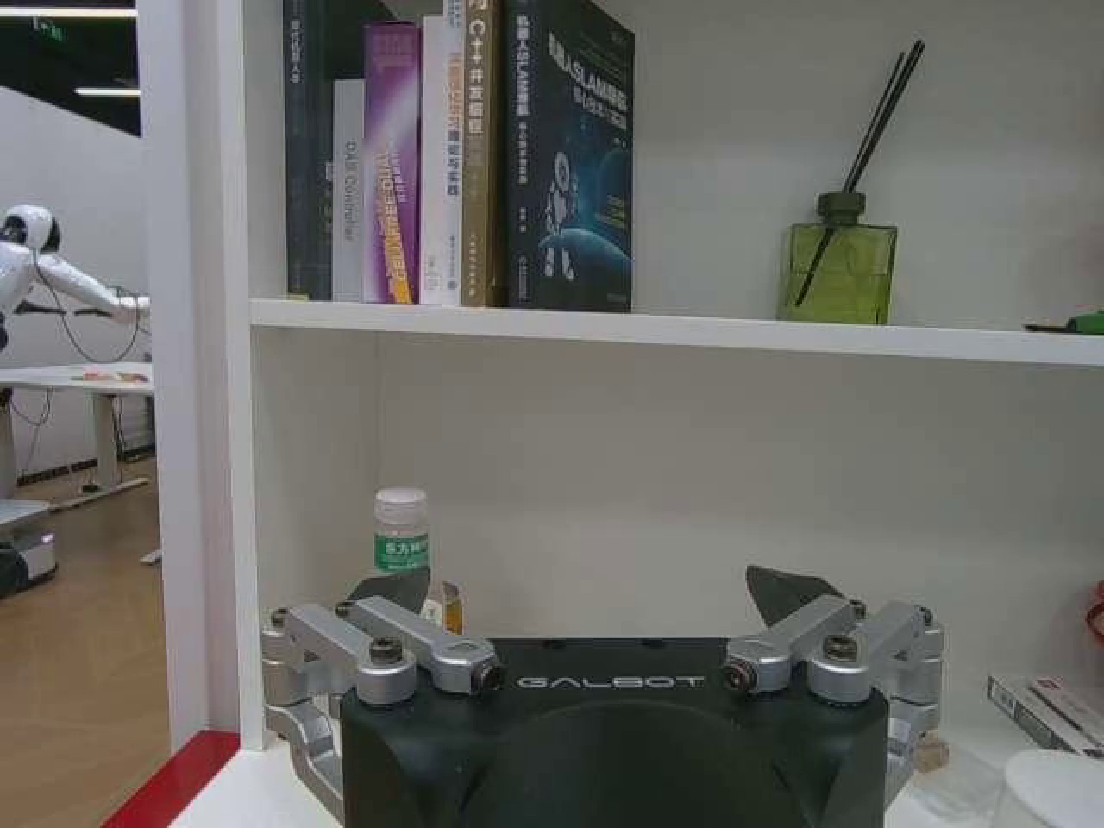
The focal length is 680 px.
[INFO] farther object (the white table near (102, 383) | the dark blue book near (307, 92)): white table
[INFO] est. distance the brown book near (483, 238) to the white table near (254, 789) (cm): 41
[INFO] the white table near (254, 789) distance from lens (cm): 46
